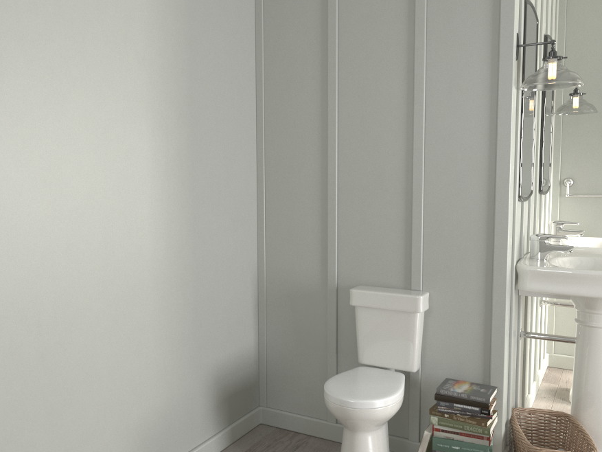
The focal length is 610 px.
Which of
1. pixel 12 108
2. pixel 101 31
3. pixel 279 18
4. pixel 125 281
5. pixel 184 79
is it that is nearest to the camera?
pixel 12 108

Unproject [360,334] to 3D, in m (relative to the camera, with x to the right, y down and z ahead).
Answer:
(0.26, 0.49, 2.76)

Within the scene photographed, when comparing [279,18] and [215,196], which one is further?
[279,18]

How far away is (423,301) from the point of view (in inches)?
104

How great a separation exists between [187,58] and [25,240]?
43.1 inches

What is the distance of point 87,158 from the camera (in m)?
2.03

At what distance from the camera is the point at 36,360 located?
186cm

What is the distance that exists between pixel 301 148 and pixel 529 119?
41.2 inches

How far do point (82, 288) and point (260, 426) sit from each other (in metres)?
1.47

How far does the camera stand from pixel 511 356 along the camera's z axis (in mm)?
2748

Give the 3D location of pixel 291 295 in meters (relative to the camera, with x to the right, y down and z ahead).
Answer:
(-0.05, 0.35, 3.03)

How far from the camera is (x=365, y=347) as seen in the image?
2.76m

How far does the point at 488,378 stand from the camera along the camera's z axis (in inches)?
104

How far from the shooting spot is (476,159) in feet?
8.50

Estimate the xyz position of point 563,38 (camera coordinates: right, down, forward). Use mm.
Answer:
(1642, -1179, 4011)

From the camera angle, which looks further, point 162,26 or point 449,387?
point 449,387

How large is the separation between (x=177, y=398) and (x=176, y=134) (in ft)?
3.63

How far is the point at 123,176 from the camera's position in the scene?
7.20ft

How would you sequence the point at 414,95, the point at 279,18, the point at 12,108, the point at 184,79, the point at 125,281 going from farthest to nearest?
the point at 279,18 → the point at 414,95 → the point at 184,79 → the point at 125,281 → the point at 12,108

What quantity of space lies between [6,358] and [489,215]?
1.91m

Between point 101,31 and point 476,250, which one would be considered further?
point 476,250

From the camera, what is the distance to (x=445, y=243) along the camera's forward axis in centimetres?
267

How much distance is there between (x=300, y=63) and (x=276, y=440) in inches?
71.9
